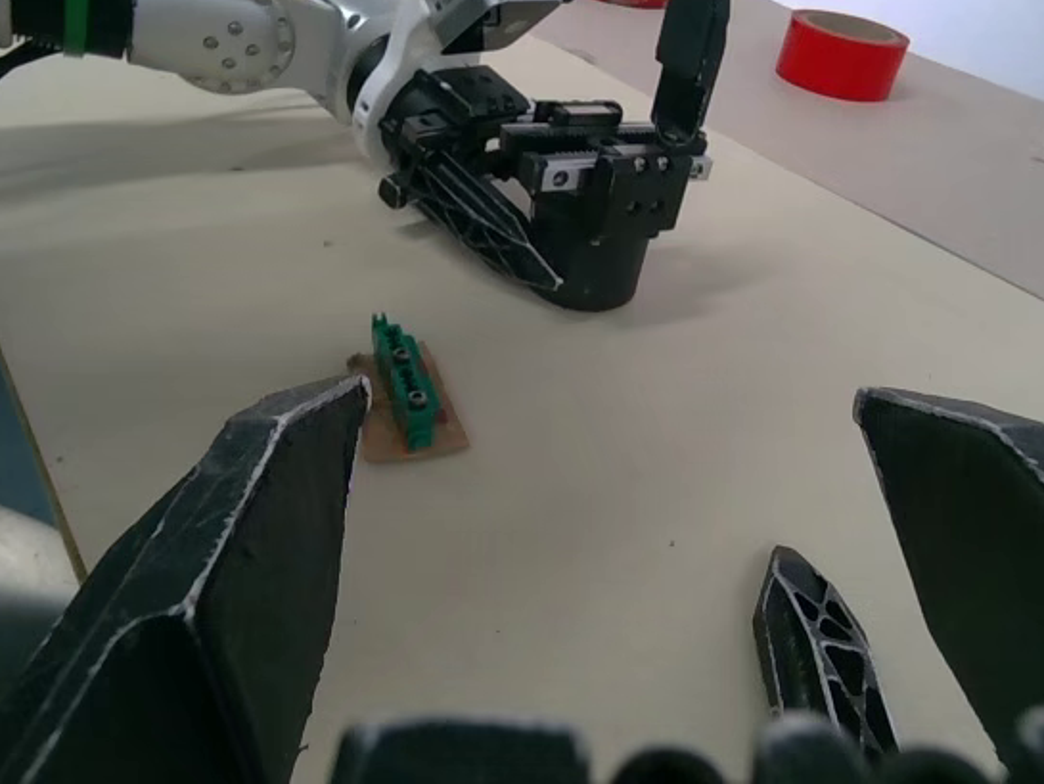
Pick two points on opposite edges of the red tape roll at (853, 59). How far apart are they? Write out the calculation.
True span ≈ 9.1 cm
Opposite edges: (784, 38), (896, 73)
Apparent span = sqrt((896 - 784)^2 + (73 - 38)^2) = 117 px
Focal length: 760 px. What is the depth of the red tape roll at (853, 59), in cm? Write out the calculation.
Distance = focal length * true span / apparent span = 760 * 9.1 / 117 = 59.1 cm
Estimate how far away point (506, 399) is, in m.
0.242
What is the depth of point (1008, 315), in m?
0.341
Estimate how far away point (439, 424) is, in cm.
22.7
